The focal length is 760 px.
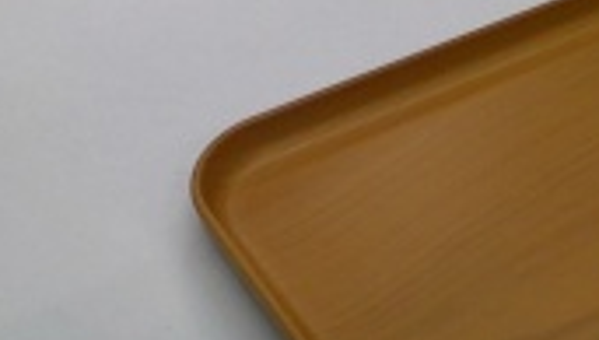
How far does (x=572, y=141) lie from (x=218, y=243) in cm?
11.4

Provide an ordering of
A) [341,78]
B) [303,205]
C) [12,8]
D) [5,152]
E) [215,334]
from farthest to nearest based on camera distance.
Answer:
[12,8] > [341,78] > [5,152] > [303,205] > [215,334]

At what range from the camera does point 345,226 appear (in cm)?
22.0

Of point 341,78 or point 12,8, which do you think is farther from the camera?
point 12,8

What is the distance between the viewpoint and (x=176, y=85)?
0.957 feet

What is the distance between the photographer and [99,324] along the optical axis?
199 mm

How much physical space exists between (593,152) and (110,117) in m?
0.163

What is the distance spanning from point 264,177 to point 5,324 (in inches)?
3.42

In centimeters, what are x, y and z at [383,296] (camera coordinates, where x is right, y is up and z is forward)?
(2.0, -3.1, 19.9)

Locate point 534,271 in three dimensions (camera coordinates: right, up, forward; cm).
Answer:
(5.8, -2.5, 20.2)

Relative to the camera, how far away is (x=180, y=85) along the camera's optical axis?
29.1 centimetres

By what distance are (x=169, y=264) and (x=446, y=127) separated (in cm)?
10.1

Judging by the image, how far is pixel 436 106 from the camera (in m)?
0.264

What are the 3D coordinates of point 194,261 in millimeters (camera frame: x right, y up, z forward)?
(-30, -25, 216)

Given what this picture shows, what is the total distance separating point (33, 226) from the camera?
0.232 m

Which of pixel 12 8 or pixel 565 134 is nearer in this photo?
pixel 565 134

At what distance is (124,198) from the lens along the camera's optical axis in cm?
24.1

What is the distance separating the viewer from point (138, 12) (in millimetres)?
349

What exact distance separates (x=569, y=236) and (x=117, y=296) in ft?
0.396

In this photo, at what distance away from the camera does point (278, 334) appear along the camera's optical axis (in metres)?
0.194

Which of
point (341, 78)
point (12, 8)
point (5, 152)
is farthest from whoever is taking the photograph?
point (12, 8)

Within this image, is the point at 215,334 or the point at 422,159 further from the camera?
the point at 422,159

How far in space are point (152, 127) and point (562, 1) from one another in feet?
0.529
